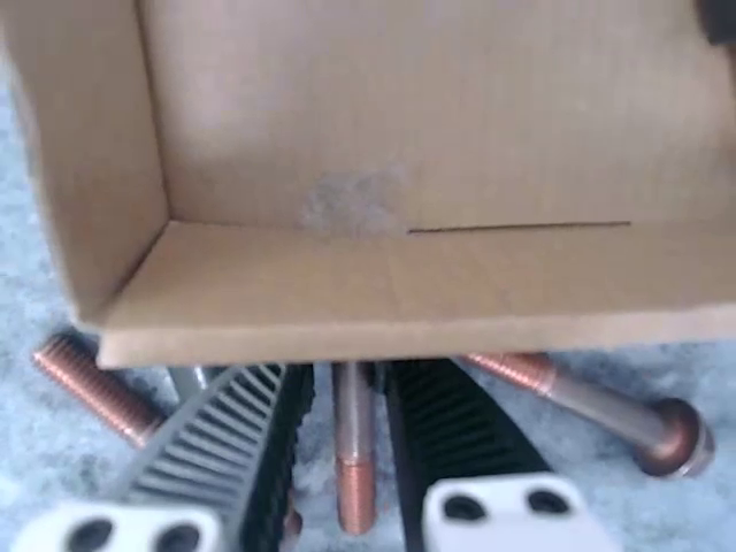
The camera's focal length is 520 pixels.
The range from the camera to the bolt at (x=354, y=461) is 4.9 inches.
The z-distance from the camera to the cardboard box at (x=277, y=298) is 3.4 inches.
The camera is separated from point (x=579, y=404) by 5.0 inches.
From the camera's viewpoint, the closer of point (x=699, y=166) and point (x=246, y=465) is point (x=246, y=465).
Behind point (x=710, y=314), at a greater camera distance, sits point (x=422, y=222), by 1.1 inches.
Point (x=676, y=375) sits 5.2 inches from the camera.
